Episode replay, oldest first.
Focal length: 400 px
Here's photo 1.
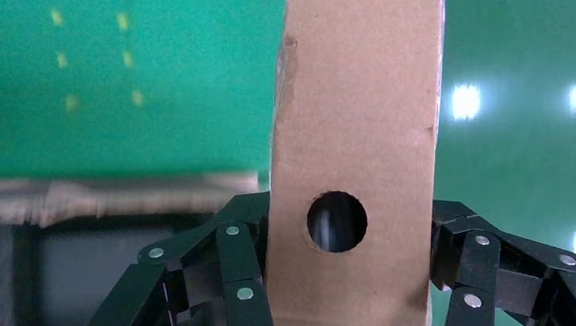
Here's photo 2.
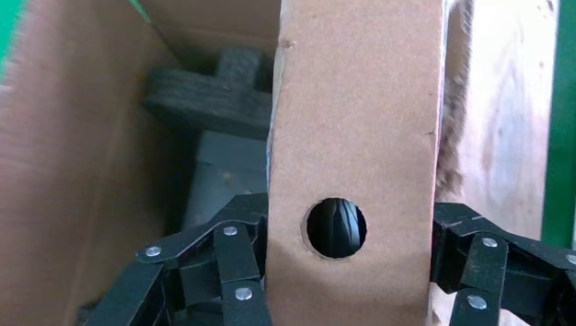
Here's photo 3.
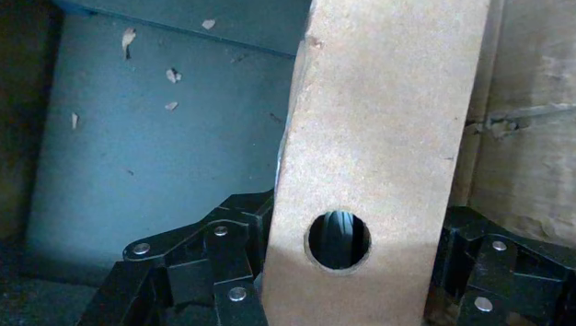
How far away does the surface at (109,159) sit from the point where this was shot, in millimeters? 274mm
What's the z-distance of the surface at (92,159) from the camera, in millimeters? 273mm
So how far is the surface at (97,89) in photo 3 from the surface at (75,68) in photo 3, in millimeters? 19mm
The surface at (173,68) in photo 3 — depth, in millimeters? 267mm
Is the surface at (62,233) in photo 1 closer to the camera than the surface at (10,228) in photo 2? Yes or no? No
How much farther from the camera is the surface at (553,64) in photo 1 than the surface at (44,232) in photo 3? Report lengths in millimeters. 493mm
